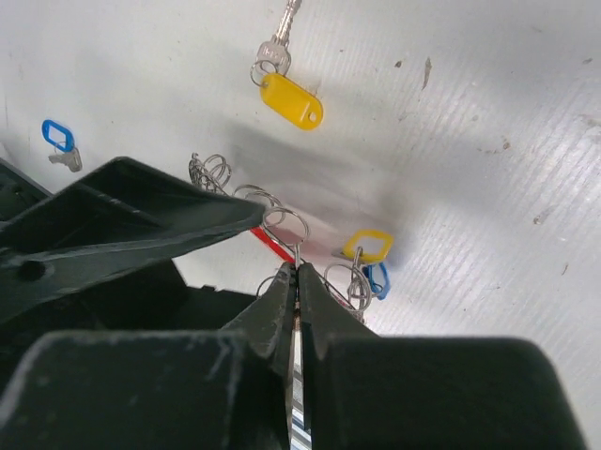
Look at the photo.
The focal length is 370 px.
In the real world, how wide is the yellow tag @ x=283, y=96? roughly 21 millimeters
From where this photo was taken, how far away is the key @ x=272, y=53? roughly 233 millimeters
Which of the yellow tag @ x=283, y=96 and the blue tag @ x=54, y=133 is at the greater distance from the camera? the blue tag
